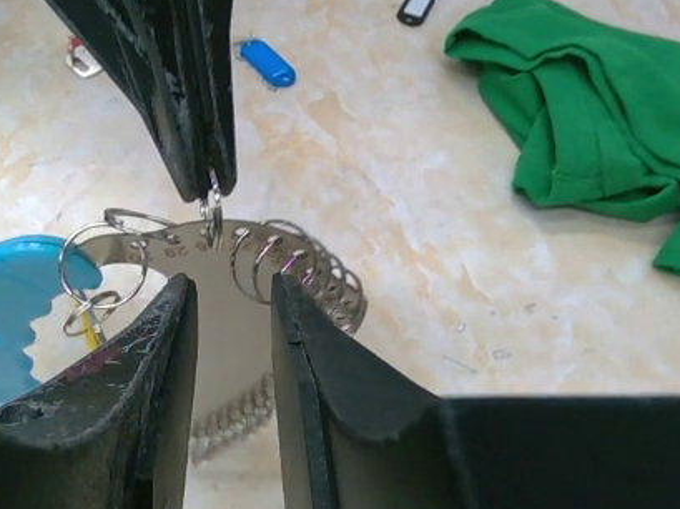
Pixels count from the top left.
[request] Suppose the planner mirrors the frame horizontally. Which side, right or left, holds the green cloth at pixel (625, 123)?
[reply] left
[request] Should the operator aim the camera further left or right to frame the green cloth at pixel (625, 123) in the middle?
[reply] right
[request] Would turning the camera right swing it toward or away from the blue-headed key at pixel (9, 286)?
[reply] away from
